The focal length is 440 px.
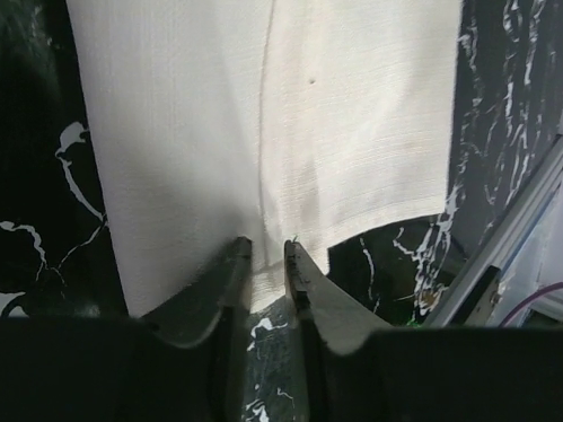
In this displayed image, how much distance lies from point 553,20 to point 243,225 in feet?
1.083

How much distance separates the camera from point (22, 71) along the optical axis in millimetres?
91

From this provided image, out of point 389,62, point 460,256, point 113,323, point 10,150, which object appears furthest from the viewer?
point 460,256

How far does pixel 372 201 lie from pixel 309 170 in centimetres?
4.7

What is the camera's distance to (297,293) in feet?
0.314

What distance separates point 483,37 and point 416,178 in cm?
10.6

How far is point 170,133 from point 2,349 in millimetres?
93

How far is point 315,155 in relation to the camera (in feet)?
0.541

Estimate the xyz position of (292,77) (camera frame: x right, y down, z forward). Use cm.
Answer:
(0.4, -4.5, 14.5)

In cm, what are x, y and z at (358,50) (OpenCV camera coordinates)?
(2.9, -6.0, 16.2)

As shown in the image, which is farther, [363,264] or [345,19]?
[363,264]

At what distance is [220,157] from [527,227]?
473 millimetres

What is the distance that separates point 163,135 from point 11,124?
37mm

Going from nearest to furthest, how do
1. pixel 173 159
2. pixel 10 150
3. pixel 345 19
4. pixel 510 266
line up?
pixel 10 150
pixel 173 159
pixel 345 19
pixel 510 266

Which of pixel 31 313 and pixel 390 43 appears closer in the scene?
pixel 31 313

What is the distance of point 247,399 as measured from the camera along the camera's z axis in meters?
0.201

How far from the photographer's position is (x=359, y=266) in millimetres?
235

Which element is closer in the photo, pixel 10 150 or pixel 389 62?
pixel 10 150

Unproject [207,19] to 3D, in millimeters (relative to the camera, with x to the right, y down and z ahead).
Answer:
(-20, -52, 116)

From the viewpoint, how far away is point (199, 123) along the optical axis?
0.125 meters

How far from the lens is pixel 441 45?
0.199 metres

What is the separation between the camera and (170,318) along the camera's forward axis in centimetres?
8.0

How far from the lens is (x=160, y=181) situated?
12.3 centimetres
